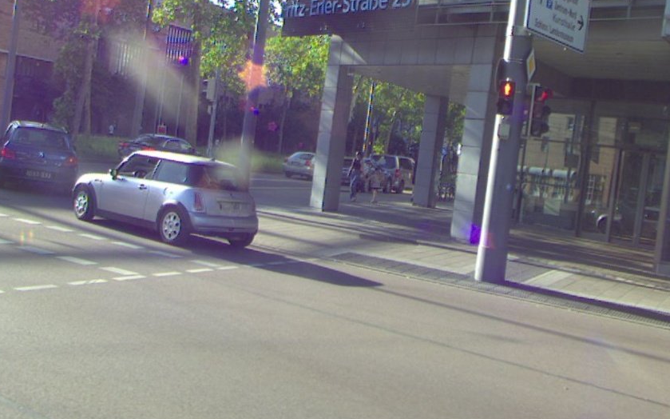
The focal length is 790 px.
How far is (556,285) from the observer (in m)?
13.2

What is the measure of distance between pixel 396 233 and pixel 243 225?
20.2 feet

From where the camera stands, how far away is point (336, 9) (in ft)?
63.6

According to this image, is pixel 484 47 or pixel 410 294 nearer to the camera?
pixel 410 294

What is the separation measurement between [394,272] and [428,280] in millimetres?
632

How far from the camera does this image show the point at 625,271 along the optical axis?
1587cm

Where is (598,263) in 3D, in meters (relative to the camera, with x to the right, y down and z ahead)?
(5.46, 1.07, 16.44)

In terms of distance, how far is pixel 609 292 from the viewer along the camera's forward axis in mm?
13095

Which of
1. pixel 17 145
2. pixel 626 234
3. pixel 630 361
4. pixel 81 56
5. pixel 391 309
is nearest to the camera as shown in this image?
pixel 630 361

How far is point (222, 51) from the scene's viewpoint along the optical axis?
207ft

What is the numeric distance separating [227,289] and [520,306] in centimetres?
435

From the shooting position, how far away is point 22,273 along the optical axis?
833 cm

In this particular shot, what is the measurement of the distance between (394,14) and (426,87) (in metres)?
6.02

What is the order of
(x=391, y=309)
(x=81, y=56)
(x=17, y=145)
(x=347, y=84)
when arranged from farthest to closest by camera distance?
1. (x=81, y=56)
2. (x=347, y=84)
3. (x=17, y=145)
4. (x=391, y=309)

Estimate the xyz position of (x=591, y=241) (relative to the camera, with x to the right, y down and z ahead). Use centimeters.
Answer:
(685, 80, 2115)

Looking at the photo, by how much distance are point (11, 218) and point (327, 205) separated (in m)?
10.4

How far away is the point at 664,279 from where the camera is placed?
49.8 ft

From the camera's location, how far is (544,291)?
12.6 metres

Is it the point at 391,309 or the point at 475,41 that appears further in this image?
the point at 475,41

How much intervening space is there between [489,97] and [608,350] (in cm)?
962

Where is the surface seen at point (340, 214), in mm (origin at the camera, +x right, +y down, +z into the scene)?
(158, 123, 21251)

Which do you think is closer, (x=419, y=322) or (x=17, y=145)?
(x=419, y=322)

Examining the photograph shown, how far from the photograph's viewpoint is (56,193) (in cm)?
1835
